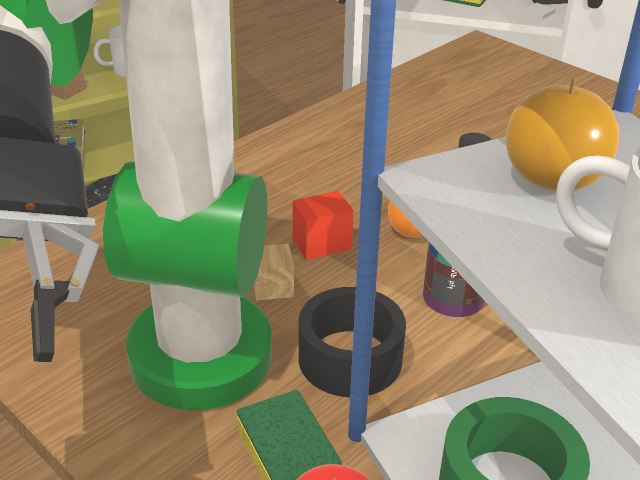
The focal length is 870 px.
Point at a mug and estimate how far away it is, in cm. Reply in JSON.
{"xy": [623, 236], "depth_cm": 46.0}
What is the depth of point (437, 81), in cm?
129.6
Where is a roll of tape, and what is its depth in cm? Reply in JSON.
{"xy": [337, 362], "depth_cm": 76.5}
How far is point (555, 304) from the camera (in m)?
0.482
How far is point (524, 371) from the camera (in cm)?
80.4
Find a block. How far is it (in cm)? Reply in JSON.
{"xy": [322, 224], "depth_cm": 92.7}
